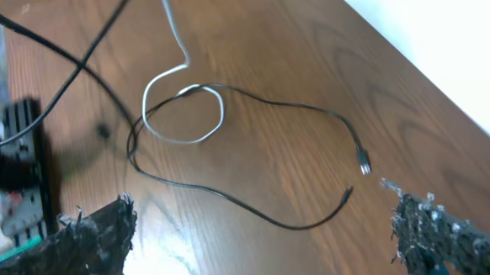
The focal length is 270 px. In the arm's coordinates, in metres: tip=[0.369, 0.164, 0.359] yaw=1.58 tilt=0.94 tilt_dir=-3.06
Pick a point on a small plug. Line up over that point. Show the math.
Small plug: pixel (364, 161)
Spot straight below the gripper: (282, 267)
Error right in the picture ≈ 0.146 m
Error up in the picture ≈ 0.163 m
Picture right, in the arm's axes = (cos(yaw), sin(yaw)) = (cos(1.58), sin(1.58)) = (-0.009, 1.000)
Picture up, in the arm's axes = (-sin(yaw), cos(yaw)) = (-1.000, -0.009)
Move = error right × picture right + error up × picture up = 0.146 × (-0.009, 1.000) + 0.163 × (-1.000, -0.009) = (-0.164, 0.145) m
Goal = tip + move = (0.369, 0.164) + (-0.164, 0.145) = (0.205, 0.309) m
Distance to move = √((-0.164)² + 0.145²) = 0.219 m
Lined up before moving (within 0.02 m)? 0.219 ≥ 0.02, so no
